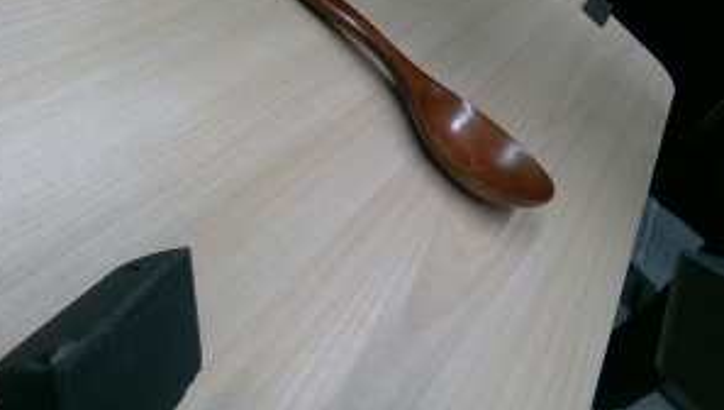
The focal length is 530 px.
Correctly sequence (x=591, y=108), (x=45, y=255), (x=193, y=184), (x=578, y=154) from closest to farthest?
1. (x=45, y=255)
2. (x=193, y=184)
3. (x=578, y=154)
4. (x=591, y=108)

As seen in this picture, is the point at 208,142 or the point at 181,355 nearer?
the point at 181,355

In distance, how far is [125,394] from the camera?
6.9 cm

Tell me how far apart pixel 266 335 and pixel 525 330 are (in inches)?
3.74

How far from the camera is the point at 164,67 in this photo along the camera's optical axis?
16.9cm

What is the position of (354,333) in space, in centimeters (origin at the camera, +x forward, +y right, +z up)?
(15.0, -0.2, -3.7)

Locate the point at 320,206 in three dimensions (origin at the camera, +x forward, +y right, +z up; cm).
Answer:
(16.9, -1.3, -0.1)

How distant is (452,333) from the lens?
0.167 m

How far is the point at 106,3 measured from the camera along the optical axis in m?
0.171

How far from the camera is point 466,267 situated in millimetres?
186

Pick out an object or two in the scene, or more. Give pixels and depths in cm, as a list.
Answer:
- spoon (476,147): 20.7 cm

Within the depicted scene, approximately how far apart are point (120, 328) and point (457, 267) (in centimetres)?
13.2

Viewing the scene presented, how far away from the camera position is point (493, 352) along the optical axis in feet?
0.559

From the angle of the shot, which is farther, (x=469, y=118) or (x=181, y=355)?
(x=469, y=118)

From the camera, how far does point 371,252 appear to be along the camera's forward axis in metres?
0.168

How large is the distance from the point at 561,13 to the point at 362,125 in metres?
0.233

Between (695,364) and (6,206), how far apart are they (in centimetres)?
14.6

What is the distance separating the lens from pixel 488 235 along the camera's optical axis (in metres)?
0.200
